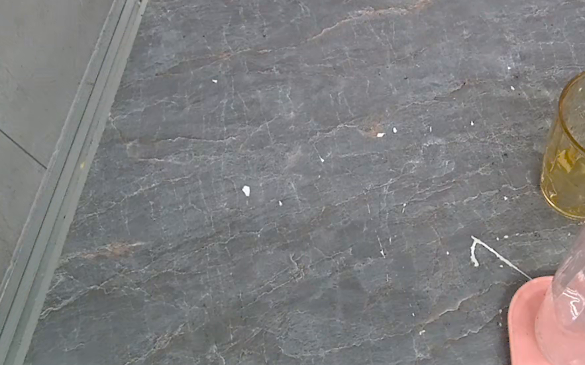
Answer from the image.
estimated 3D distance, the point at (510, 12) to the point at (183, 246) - 39 centimetres.
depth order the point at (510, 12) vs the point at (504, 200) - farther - The point at (510, 12).
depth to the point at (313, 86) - 46 centimetres.
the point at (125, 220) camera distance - 42 centimetres.
